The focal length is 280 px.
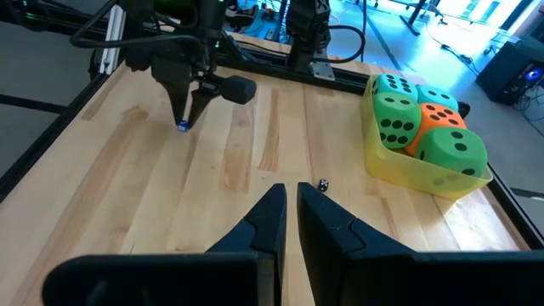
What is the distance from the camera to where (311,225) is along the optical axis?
0.086m

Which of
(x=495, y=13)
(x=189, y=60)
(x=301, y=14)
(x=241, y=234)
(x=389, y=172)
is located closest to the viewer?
(x=241, y=234)

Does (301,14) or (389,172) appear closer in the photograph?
(389,172)

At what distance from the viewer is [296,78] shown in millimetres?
629

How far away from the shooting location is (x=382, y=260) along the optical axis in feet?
0.157

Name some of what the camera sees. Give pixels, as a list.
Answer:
- small black die (323, 184)

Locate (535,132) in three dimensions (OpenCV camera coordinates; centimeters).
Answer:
(267.2, -19.7, 276.9)

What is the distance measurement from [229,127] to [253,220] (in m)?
0.411

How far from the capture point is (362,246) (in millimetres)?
62

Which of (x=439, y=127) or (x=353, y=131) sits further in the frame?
(x=353, y=131)

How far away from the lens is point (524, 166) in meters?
2.278

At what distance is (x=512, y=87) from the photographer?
292.3 centimetres

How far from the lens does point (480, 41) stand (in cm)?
397.9

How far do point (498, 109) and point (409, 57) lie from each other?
44.85 inches

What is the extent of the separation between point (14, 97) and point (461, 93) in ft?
12.767

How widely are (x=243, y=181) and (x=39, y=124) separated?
1.574m

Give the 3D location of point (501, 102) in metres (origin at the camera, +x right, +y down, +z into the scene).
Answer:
(2.582, -0.551, 3.067)

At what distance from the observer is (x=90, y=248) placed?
29.3 cm
